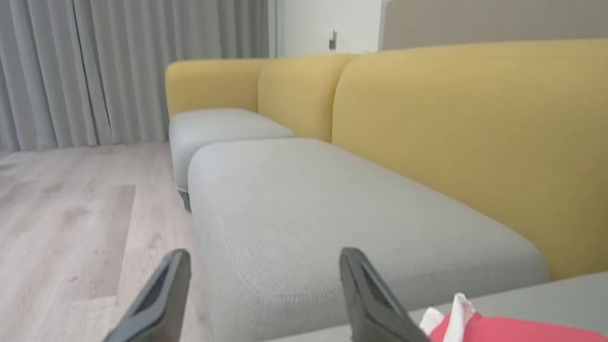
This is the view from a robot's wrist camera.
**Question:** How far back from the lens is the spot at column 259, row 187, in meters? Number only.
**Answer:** 0.89

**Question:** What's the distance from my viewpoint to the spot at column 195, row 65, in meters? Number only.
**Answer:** 2.64

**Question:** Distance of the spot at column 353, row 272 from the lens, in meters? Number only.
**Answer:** 0.09

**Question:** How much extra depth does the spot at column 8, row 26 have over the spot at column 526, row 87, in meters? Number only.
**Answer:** 2.03

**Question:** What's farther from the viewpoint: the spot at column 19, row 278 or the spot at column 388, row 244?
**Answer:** spot at column 19, row 278

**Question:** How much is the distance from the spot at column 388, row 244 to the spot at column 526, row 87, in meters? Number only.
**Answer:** 0.43

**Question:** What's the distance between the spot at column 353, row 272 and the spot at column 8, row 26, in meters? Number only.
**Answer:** 3.74

